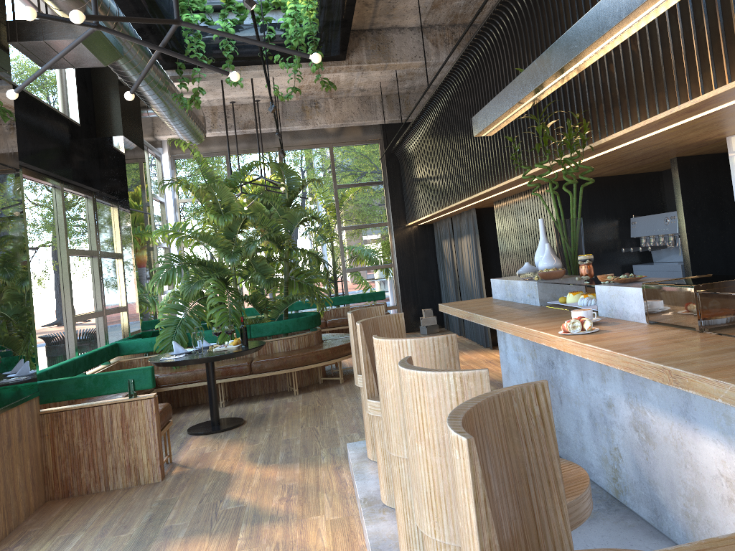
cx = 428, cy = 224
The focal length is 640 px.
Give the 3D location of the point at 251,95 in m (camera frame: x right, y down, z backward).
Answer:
(-2.99, -2.18, -10.77)

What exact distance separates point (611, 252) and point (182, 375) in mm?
4801

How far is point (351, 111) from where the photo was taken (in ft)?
38.0

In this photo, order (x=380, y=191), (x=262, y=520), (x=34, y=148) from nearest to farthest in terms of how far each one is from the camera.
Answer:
(x=262, y=520)
(x=34, y=148)
(x=380, y=191)

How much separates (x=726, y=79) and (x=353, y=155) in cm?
986

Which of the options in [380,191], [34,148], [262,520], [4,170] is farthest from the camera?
[380,191]

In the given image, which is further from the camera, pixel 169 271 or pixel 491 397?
pixel 169 271

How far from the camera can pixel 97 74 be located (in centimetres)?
764

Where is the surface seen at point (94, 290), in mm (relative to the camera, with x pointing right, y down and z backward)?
(-3866, 761, -7381)

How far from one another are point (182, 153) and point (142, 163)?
3398mm

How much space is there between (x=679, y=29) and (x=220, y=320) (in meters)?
5.86

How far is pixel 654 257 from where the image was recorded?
635 centimetres

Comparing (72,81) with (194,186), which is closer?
(72,81)

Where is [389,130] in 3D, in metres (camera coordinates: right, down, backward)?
(-0.76, -1.82, -12.35)

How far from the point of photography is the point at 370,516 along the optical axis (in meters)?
3.26

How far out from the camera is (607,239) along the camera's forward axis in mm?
6455

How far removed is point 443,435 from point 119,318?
22.4 ft

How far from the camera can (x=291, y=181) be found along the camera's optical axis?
866 cm

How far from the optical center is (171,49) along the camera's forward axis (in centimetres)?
711

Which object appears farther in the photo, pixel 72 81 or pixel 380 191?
pixel 380 191

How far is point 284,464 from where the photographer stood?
4779 mm

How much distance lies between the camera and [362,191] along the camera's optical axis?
12.4 m

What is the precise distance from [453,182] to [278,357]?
3086 mm
